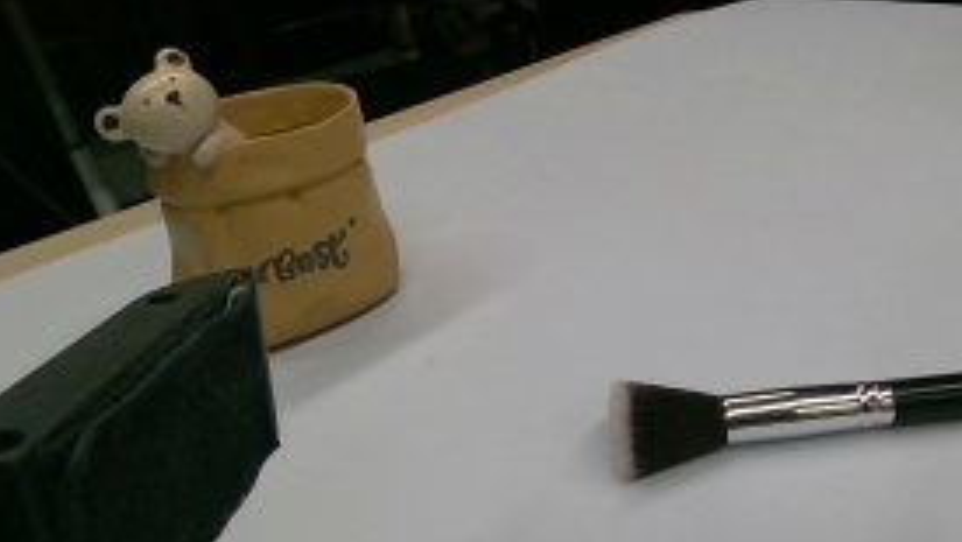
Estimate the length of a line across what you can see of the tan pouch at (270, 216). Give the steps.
Real span ≈ 7.3 cm
Edge pixels: (171, 243), (377, 187)
Apparent span = √((377 − 171)² + (243 − 187)²) = 213 px
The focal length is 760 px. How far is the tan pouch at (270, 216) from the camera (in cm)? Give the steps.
Distance = focal length × real span ÷ apparent span = 760 × 7.3 ÷ 213 = 26.0 cm
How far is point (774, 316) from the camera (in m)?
0.268
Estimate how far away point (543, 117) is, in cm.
47.7
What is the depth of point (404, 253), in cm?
33.8
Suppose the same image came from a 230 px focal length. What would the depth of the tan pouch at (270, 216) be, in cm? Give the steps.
Distance = focal length × real span ÷ apparent span = 230 × 7.3 ÷ 213 = 7.9 cm
